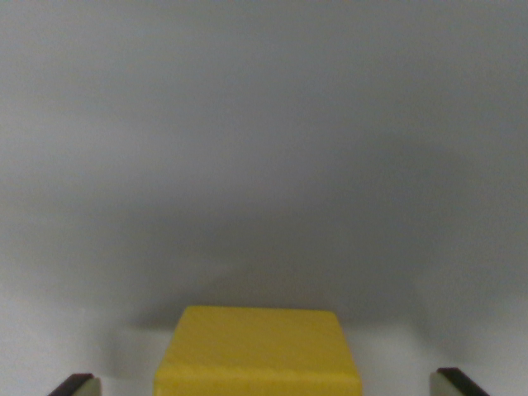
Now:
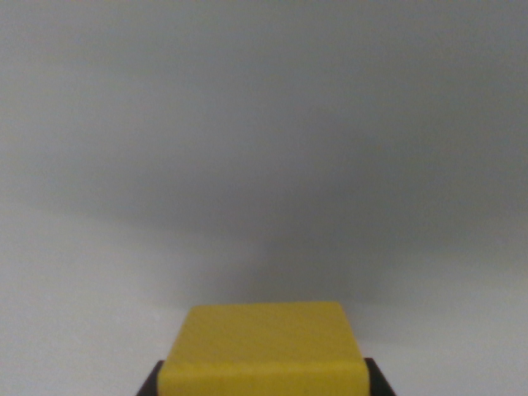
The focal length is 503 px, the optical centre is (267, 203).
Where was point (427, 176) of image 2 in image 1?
[467, 137]
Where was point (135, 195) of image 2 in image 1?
[106, 159]
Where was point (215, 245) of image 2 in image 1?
[204, 222]
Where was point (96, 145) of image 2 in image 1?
[57, 97]
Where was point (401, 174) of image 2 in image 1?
[434, 135]
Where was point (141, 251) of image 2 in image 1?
[113, 229]
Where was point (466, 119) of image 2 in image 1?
[515, 66]
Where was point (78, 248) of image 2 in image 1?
[36, 224]
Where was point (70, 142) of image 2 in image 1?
[25, 92]
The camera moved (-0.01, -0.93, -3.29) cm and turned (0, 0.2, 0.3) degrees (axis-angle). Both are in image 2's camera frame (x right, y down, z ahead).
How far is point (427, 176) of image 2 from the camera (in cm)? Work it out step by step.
In image 1: (467, 137)
Lens distortion: small
Without the rotation = (467, 137) rotated by (0, -0.2, -0.3) degrees = (465, 136)
Disparity in y = 136 − 176 = -40 px
Pixels from centre = 136 − 203 = -67 px
Depth = (focal length × move down − pixels from centre × move ahead) ÷ disparity = (503 × (-0.93) − (-67) × (-3.29)) ÷ (-40) = (-467.79 − 220.43) ÷ (-40) = -688.22 ÷ (-40) = 17.2 cm
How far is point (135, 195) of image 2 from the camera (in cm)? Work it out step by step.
In image 1: (106, 159)
Lens distortion: small
Without the rotation = (106, 159) rotated by (0, -0.2, -0.3) degrees = (104, 160)
Disparity in y = 160 − 195 = -35 px
Pixels from centre = 160 − 203 = -43 px
Depth = (focal length × move down − pixels from centre × move ahead) ÷ disparity = (503 × (-0.93) − (-43) × (-3.29)) ÷ (-35) = (-467.79 − 141.47) ÷ (-35) = -609.26 ÷ (-35) = 17.4 cm
